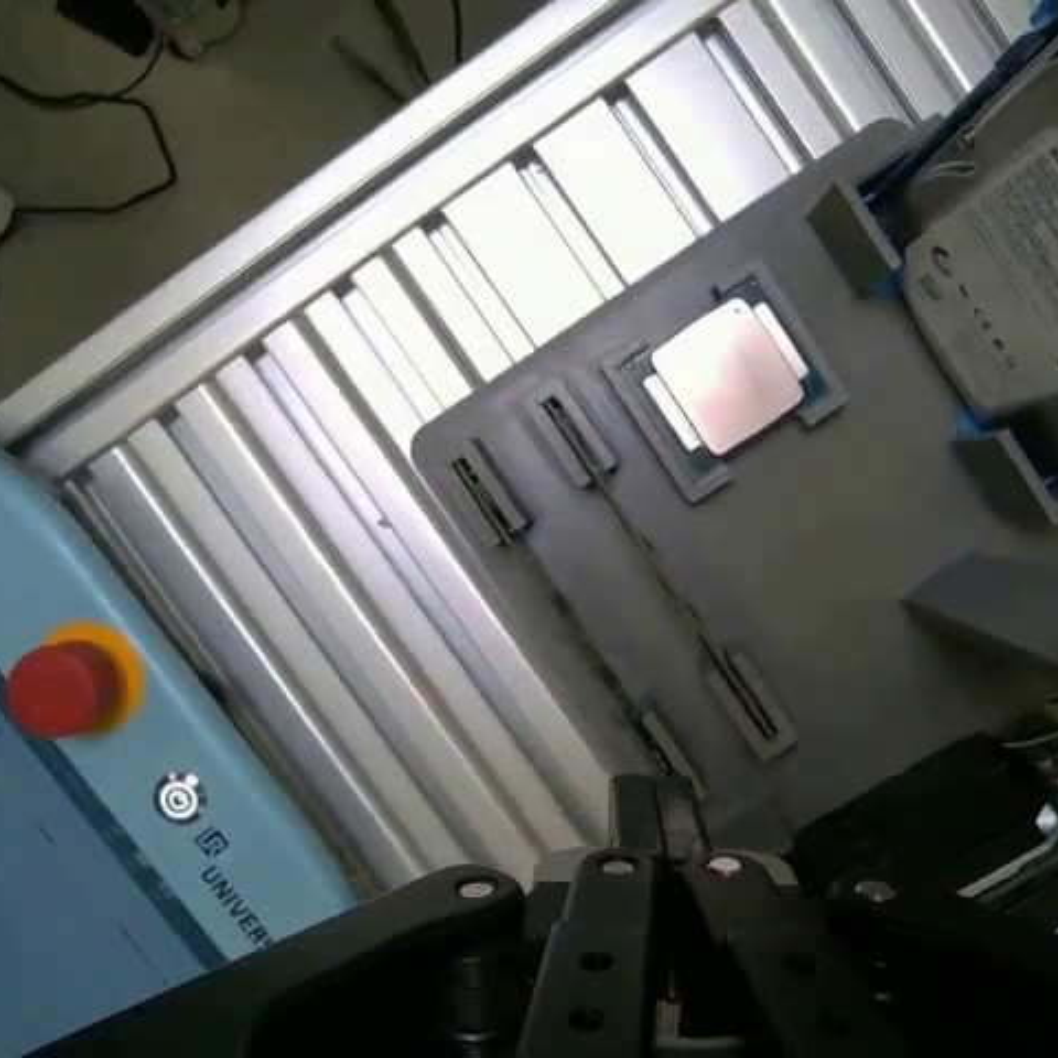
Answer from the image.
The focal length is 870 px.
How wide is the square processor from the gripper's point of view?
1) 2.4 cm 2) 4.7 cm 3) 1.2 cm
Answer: 2)
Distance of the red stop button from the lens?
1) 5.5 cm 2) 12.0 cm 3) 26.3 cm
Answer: 3)
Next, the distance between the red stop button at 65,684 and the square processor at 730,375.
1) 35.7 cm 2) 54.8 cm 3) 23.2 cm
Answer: 3)
